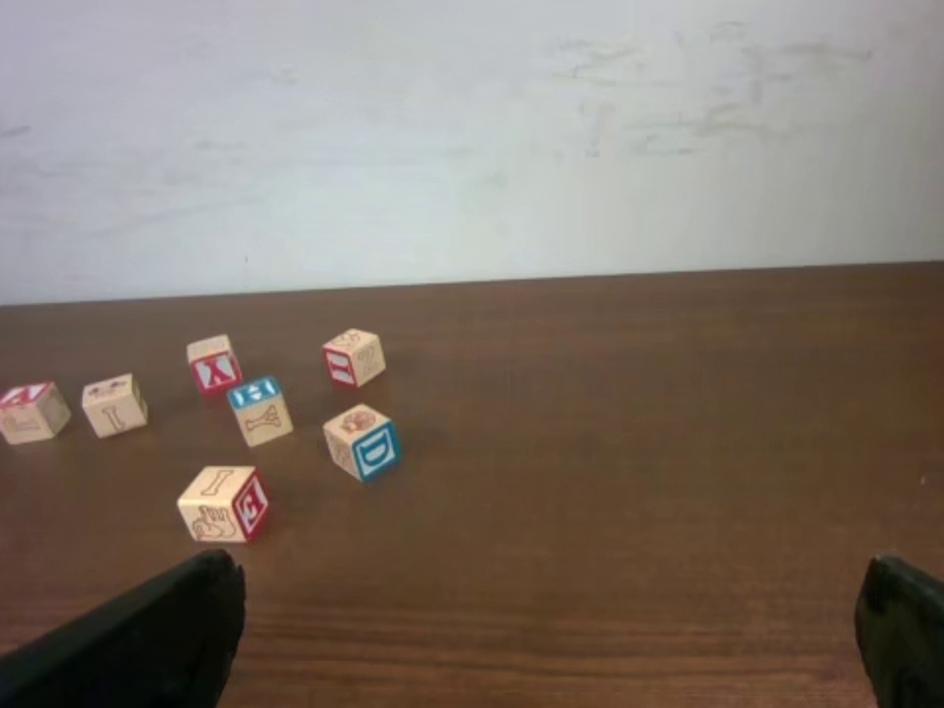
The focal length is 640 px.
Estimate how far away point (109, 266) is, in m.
0.660
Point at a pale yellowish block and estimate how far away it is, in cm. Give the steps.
Location: (113, 404)
Edges: (106, 381), (122, 431)
Size in pixels = √((122 - 106)² + (431 - 381)²) = 52 px
Actual size ≈ 3.7 cm
Depth = focal length · actual size / size in pixels = 640 · 3.7 / 52 = 45.5 cm
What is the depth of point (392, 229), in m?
0.626
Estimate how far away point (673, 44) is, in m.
0.533
